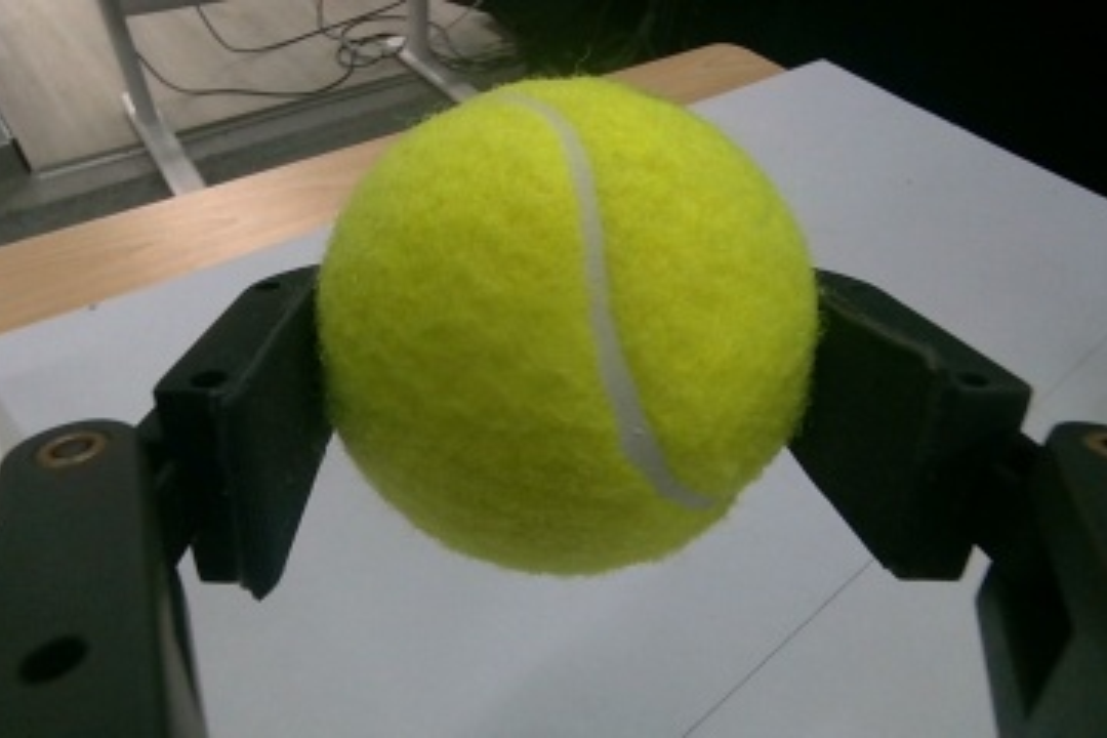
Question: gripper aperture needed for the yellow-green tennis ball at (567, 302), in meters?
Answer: 0.053 m

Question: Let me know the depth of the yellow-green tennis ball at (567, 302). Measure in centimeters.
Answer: 5.8 cm

